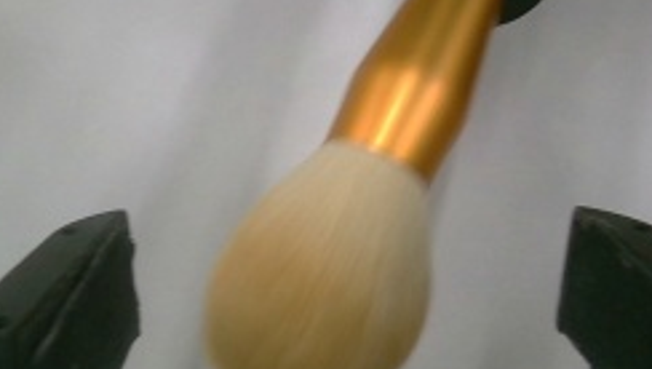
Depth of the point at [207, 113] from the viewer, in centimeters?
Its depth is about 17.8 cm.
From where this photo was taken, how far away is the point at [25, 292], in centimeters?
6.7 cm from the camera.
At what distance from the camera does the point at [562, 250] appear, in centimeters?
Somewhere near 18.5 cm.
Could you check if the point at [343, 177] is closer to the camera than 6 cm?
nope
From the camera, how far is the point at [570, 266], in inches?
Its depth is about 3.7 in.
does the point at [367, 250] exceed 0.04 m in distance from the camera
yep
